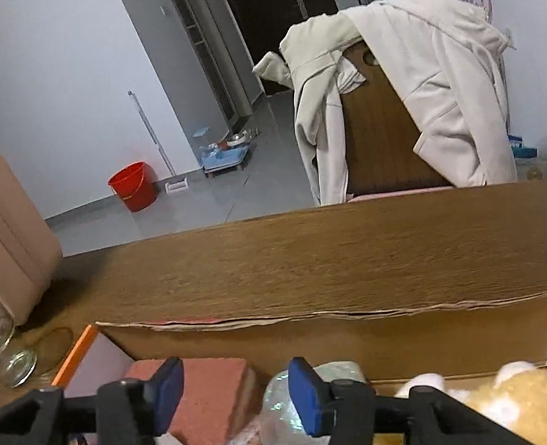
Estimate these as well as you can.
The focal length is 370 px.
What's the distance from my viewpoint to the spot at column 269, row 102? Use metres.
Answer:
4.12
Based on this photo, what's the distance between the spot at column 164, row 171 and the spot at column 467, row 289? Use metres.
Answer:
2.72
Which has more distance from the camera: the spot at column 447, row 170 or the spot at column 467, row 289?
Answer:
spot at column 447, row 170
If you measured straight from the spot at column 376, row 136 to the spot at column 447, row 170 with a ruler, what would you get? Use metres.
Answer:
0.19
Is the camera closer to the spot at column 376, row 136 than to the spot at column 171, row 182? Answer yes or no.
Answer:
Yes.
